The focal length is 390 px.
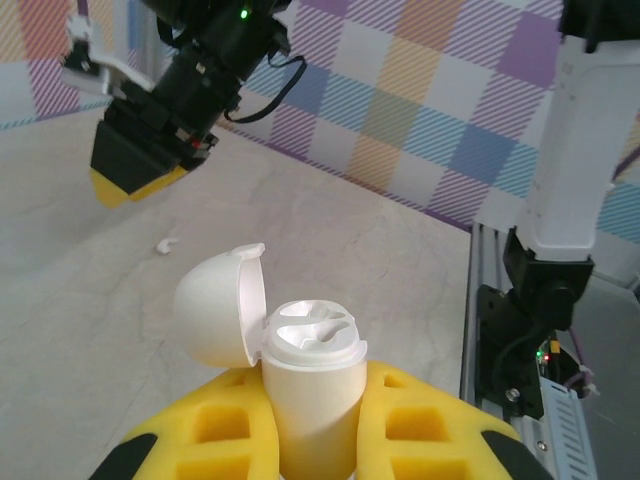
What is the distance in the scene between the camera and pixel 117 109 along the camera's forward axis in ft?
0.970

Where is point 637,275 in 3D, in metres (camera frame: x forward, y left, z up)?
(0.684, -0.569, -0.060)

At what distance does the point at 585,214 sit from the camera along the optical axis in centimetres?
35.2

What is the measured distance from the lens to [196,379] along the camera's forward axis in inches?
13.28

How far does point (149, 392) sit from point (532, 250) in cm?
37.5

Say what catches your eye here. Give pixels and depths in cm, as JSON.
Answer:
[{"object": "white charging case", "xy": [310, 385], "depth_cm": 6.8}]

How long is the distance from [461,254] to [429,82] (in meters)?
0.299

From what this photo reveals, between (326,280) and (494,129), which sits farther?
(494,129)

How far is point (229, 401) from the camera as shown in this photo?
0.228 feet

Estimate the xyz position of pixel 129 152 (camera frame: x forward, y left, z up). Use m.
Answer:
(0.296, 0.140, 0.067)

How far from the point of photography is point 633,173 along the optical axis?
620mm

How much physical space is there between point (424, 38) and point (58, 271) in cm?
62.3

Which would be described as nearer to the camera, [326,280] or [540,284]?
[540,284]

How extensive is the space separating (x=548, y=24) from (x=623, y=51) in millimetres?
377

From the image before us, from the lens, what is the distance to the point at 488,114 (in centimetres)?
66.0

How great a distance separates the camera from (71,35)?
304 millimetres

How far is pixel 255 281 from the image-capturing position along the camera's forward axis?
9.1cm

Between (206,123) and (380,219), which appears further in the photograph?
(380,219)
